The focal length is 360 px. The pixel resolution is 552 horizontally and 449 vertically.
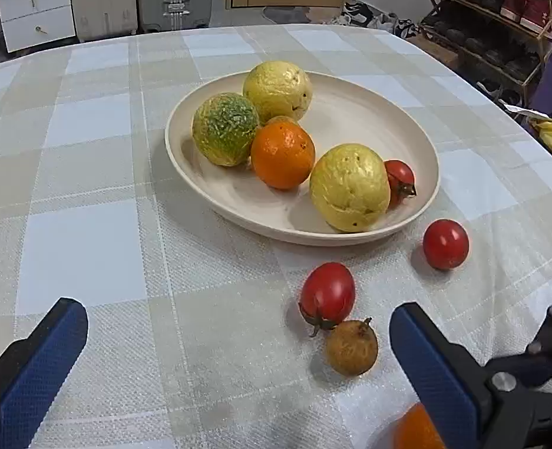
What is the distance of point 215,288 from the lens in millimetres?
186

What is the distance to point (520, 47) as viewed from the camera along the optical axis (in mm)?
1169

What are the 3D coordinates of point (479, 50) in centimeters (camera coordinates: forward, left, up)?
(124.0, -89.7, 71.1)

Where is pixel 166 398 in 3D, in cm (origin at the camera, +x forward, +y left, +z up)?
(14.4, 4.7, -7.9)

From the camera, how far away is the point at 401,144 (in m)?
0.283

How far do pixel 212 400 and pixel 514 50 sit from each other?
1.691 meters

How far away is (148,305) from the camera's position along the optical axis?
17.4 cm

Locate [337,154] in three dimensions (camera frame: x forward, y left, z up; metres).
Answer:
(0.196, -0.035, 0.038)

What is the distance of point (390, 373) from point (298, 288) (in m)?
0.068

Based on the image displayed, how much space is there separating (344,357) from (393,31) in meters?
1.980

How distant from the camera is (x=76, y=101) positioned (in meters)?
0.292

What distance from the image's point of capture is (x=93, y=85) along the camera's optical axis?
315 mm

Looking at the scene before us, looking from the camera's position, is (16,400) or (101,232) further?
(101,232)

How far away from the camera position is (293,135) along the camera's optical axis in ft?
0.698

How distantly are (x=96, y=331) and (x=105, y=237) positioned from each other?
62 mm

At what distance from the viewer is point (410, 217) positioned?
0.217 m

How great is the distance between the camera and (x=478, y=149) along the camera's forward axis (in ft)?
1.035

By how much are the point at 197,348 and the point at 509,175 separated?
1.025ft

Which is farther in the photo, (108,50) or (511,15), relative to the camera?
(511,15)

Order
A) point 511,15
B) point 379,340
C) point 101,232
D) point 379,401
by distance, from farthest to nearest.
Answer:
point 511,15 → point 101,232 → point 379,340 → point 379,401

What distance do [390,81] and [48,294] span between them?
401mm

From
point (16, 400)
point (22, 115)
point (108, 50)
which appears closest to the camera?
point (16, 400)

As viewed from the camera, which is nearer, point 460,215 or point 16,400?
point 16,400
